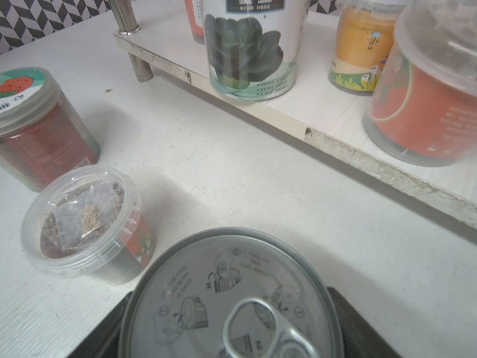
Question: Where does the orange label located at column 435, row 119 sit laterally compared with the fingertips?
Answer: right 11cm

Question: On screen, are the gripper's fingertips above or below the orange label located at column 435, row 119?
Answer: below

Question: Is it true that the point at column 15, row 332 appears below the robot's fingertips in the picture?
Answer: yes

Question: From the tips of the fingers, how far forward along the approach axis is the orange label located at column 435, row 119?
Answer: about 5cm

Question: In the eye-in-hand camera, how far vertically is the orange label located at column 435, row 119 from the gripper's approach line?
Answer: up 6cm

